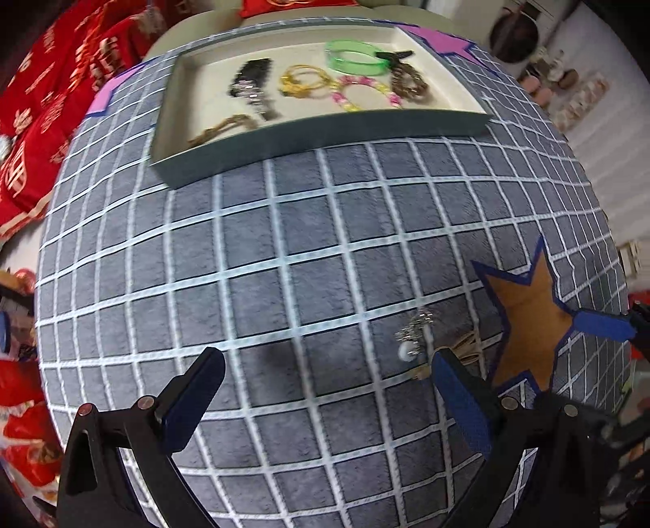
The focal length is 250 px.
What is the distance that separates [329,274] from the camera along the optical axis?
0.499 ft

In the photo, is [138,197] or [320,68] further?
[320,68]

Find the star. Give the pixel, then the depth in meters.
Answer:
[528,320], 0.154 meters

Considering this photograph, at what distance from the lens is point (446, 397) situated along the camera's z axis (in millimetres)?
89

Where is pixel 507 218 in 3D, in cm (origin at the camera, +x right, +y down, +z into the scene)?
(15.6, -5.2, 17.4)

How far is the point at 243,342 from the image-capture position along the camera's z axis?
140mm

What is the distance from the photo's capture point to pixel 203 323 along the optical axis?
14.0cm

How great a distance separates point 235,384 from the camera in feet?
0.438

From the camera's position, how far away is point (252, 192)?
6.37 inches

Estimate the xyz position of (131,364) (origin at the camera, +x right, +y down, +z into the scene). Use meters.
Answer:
(-0.139, 0.061, 0.129)

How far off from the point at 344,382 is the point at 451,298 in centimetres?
8.9

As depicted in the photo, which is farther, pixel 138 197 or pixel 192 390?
pixel 138 197

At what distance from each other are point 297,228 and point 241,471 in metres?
0.166

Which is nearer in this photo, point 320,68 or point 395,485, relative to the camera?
point 395,485

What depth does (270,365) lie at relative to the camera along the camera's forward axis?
0.451 ft

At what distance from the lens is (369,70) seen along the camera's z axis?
194mm

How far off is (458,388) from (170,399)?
0.104 meters

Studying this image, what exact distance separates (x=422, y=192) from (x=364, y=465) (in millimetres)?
194
